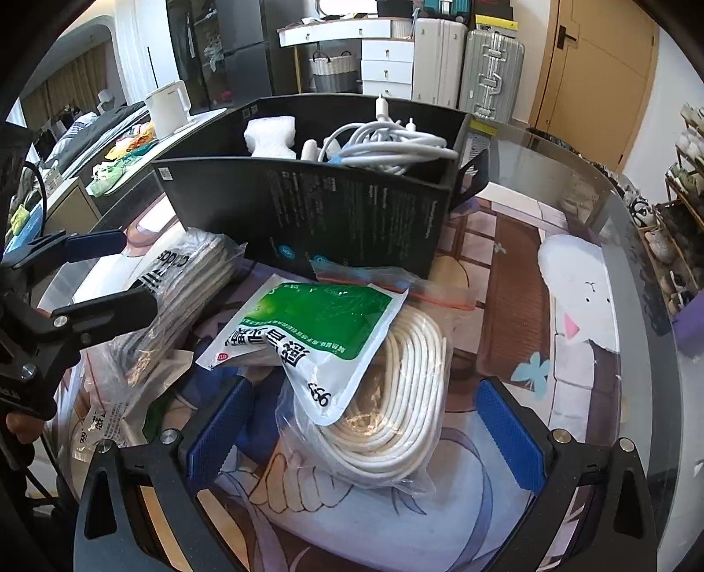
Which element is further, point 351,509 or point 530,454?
point 351,509

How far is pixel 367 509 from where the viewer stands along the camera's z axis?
8.7 cm

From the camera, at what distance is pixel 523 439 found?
2.63 inches

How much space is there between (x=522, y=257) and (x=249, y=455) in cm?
19.9

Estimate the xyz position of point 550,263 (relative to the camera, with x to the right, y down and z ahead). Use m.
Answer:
(0.134, -0.030, 0.161)

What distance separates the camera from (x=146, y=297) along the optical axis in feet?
0.30

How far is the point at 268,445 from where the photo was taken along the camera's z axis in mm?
102

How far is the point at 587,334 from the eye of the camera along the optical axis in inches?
5.09

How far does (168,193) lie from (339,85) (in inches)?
77.95

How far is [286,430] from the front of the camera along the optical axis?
106mm

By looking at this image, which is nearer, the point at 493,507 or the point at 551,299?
the point at 493,507

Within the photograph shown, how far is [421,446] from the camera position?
8.5cm

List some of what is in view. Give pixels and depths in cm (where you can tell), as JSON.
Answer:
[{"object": "white kettle", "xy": [169, 108]}, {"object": "green-and-white packet", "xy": [307, 325], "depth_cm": 10.4}]

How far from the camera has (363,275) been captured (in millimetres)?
120

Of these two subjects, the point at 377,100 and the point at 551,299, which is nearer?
the point at 377,100

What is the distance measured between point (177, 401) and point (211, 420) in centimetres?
6.2

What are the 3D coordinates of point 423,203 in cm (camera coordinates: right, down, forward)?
(1.9, -3.4, 8.5)

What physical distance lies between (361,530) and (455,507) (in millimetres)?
41
